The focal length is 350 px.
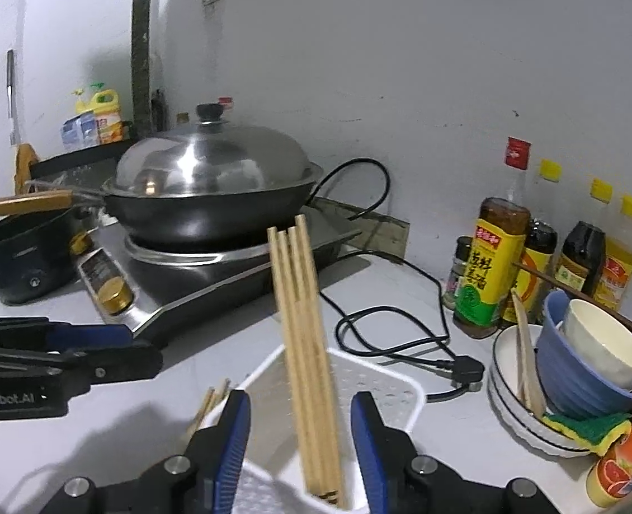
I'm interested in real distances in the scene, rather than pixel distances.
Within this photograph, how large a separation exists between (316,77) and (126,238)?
0.461m

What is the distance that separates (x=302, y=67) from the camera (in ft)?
2.069

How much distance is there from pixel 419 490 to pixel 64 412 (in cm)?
13.5

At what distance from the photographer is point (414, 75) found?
0.495m

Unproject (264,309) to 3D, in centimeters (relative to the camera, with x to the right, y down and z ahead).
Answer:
(-7.0, 7.2, 46.1)

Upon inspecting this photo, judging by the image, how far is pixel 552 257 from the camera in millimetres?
386

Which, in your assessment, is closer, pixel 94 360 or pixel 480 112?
pixel 94 360

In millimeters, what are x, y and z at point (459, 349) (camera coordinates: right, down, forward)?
(187, 113, 403)

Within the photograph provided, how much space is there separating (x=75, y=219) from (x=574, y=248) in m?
0.778

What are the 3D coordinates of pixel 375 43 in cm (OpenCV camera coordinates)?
(10.6, -38.1, 51.5)

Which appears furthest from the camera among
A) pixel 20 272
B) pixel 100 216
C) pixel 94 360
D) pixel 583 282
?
pixel 100 216

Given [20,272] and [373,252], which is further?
[373,252]

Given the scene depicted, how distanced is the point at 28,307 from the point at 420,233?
70.3cm

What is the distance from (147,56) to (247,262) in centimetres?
93.5

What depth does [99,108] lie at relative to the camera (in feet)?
2.765

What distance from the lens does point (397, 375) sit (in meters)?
0.201

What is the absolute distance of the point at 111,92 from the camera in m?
0.873

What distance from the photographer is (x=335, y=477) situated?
7.45 inches

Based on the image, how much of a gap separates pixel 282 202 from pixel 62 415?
0.345 metres

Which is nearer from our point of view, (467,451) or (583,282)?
(467,451)

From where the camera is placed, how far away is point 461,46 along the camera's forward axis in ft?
1.393

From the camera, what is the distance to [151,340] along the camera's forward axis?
35.1 centimetres

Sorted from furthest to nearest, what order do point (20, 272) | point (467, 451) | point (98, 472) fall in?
point (20, 272), point (467, 451), point (98, 472)
